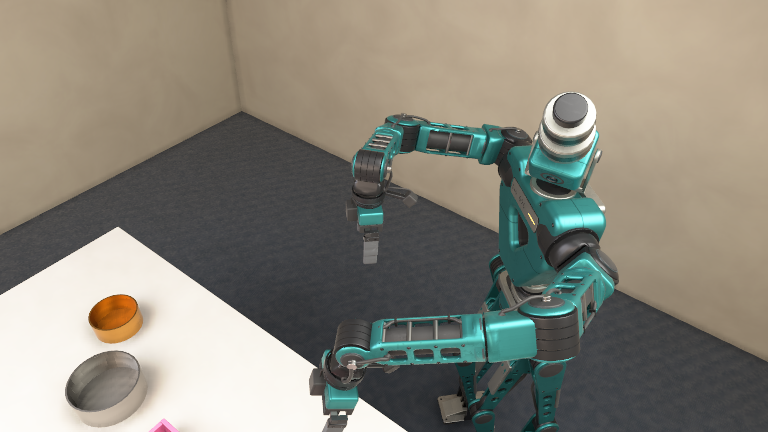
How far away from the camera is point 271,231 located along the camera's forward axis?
111.93 inches

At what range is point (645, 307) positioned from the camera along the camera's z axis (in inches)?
101.23

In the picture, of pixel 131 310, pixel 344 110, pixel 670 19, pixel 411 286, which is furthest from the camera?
pixel 344 110

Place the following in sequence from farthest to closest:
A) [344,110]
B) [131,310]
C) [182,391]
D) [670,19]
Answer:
[344,110] → [670,19] → [131,310] → [182,391]

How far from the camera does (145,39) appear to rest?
2.927 m

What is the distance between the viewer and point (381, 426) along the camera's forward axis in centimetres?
129.8

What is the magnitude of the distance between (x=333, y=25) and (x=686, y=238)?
6.776 ft

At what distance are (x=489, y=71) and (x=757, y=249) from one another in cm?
136.3

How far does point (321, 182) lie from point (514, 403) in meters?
1.715

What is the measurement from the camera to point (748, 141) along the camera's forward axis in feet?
6.379

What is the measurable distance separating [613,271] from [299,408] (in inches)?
32.81

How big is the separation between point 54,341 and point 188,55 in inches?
88.45

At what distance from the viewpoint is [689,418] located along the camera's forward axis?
7.005 feet

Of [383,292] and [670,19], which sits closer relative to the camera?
[670,19]

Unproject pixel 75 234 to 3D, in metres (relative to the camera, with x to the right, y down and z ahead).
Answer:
(-1.646, 0.099, 2.749)

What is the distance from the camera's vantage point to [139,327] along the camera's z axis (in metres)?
1.474

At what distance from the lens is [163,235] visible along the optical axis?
277.7 centimetres

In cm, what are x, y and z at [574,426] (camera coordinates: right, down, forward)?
(77.0, 85.1, 208.3)

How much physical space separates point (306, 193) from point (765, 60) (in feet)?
7.413

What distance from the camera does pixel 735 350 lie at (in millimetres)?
2404

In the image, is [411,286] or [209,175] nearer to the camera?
[411,286]

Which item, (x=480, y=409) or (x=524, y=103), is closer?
(x=480, y=409)

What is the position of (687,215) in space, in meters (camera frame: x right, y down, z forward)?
(1.314, -0.002, 2.230)
